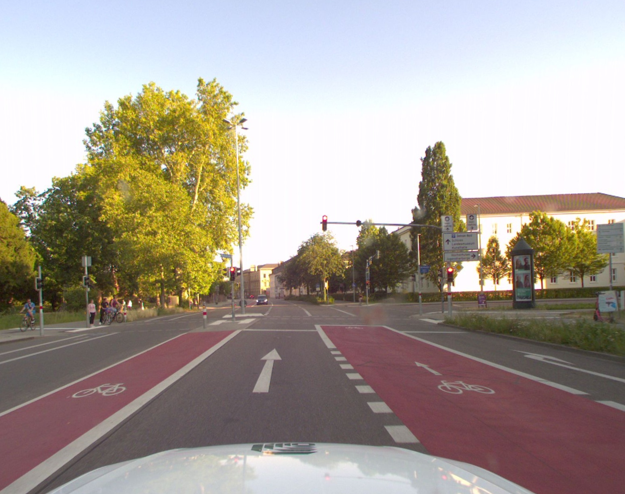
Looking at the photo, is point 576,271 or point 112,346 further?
point 576,271

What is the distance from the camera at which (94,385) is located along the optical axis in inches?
253

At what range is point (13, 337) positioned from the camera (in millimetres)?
16527

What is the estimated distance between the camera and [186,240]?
130 feet

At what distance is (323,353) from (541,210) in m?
57.0

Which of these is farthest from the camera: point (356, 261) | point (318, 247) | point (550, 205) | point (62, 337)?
point (550, 205)

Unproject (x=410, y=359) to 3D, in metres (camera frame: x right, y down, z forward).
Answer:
(2.25, 2.61, 9.13)

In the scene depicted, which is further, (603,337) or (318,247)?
(318,247)

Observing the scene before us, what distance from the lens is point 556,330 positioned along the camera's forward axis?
12.5 m

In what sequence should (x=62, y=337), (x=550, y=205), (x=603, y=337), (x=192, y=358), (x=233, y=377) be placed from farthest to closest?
(x=550, y=205) → (x=62, y=337) → (x=603, y=337) → (x=192, y=358) → (x=233, y=377)

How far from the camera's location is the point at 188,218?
43801mm

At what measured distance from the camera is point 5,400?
5643 mm

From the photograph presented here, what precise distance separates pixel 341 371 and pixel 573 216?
7392 centimetres

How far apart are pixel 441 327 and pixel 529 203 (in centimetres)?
6062

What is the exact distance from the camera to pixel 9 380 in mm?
7289

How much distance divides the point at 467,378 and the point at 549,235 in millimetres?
54188

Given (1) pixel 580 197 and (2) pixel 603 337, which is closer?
(2) pixel 603 337

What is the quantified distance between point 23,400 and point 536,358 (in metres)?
10.6

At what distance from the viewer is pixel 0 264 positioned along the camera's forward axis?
36395mm

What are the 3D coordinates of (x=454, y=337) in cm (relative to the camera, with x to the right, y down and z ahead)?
(498, 325, 1418)

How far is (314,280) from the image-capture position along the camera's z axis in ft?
236

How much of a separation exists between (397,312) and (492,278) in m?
40.1

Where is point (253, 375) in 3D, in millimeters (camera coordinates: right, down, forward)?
(-1131, 2397, 7087)
